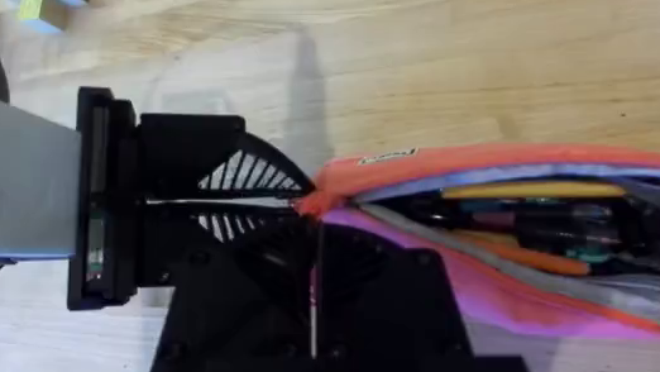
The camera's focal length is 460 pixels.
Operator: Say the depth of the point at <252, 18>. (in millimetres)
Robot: Roughly 398 millimetres from the viewpoint.
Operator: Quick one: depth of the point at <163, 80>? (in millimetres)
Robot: Roughly 418 millimetres from the viewpoint.
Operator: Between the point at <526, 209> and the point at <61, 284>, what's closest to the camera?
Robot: I'd say the point at <526, 209>.
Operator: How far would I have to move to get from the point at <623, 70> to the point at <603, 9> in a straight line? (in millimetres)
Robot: Best guess: 44 millimetres.
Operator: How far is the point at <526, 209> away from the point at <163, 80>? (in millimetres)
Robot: 323 millimetres
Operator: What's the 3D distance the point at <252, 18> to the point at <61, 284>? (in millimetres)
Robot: About 296 millimetres apart.
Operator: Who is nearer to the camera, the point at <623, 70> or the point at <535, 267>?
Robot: The point at <535, 267> sits closer.
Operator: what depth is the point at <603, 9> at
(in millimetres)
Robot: Close to 310 millimetres.
